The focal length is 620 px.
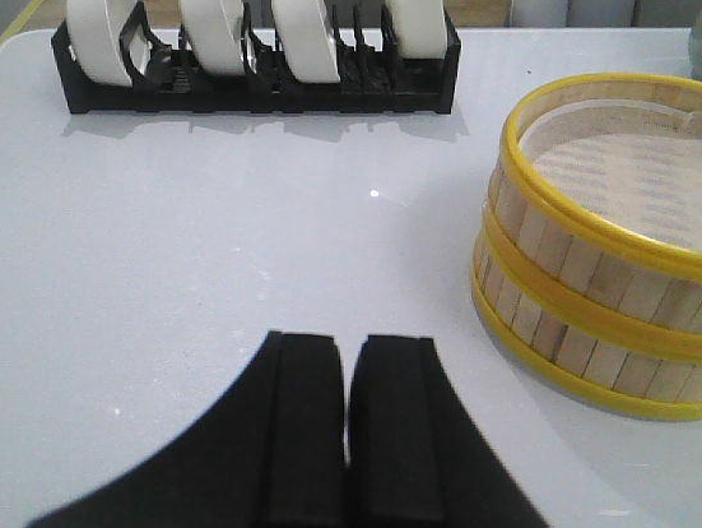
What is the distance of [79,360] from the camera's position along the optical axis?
417 mm

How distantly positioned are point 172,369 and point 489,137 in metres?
0.404

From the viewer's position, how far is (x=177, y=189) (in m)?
0.560

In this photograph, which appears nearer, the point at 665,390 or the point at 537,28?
the point at 665,390

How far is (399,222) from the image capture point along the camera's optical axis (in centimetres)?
53.7

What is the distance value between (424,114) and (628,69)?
0.964 ft

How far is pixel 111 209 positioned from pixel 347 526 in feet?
1.671

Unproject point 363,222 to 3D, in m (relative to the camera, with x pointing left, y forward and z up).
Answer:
(-0.011, 0.536, 0.036)

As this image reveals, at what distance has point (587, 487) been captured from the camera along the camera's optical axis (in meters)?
0.365

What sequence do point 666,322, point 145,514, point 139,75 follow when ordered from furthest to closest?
point 139,75 > point 666,322 > point 145,514

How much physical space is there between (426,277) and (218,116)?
0.309m

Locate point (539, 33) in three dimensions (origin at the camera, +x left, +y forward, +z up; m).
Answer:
(-0.258, 0.851, 0.315)

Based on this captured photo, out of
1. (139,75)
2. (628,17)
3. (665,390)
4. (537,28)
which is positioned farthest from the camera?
(628,17)

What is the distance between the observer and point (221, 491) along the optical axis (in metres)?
0.070

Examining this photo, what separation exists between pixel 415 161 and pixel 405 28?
13.8cm

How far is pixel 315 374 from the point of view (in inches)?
3.96

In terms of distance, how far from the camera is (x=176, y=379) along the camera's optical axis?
1.340ft

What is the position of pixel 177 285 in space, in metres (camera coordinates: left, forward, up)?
(0.130, 0.471, -0.016)

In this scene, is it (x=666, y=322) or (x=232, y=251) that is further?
(x=232, y=251)

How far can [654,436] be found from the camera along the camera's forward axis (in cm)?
39.1

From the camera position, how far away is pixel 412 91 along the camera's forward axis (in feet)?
2.181

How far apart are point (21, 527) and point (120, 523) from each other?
32.9 cm

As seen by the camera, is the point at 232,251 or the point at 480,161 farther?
the point at 480,161
